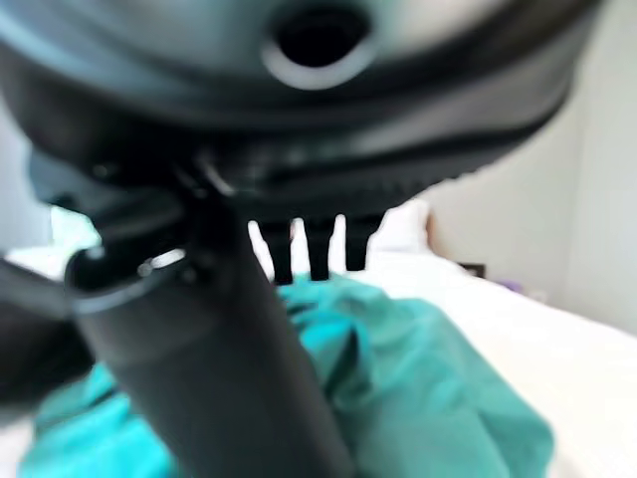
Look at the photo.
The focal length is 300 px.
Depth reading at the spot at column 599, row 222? 1.286 meters
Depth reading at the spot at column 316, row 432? 0.076 meters
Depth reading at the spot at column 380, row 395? 0.133 meters
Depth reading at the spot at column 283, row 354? 0.069 meters
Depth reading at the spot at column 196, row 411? 0.061 meters
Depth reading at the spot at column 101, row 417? 0.126 meters
